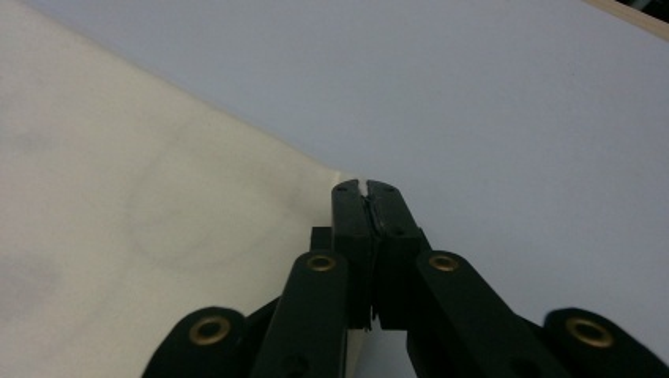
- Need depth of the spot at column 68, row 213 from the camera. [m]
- The distance from the camera to the spot at column 68, row 213 comes out to 0.116m.
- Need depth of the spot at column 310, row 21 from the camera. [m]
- The distance from the camera to the spot at column 310, row 21 comes out to 0.182m.
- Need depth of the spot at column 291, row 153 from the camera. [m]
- The distance from the camera to the spot at column 291, row 153 comes out to 0.131m.
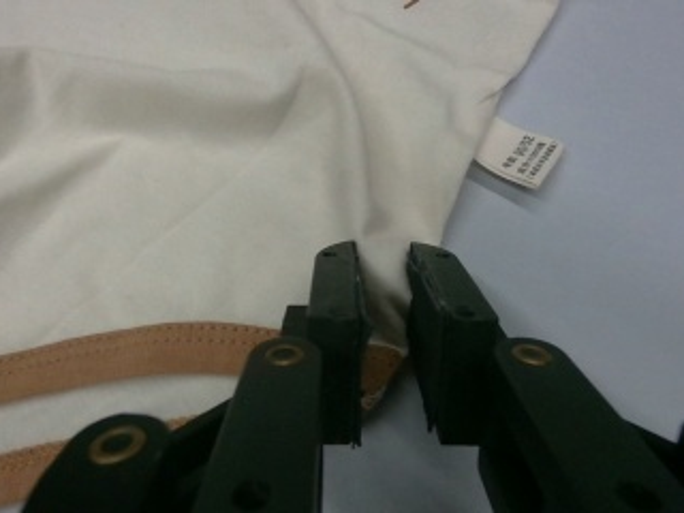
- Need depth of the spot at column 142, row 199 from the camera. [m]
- The distance from the camera to the spot at column 142, row 199 comes out to 0.133m.
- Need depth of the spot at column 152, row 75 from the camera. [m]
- The distance from the camera to the spot at column 152, row 75 comes out to 0.138m.
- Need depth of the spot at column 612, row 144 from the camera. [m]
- The distance from the camera to the spot at column 612, row 144 comes out to 0.130m.
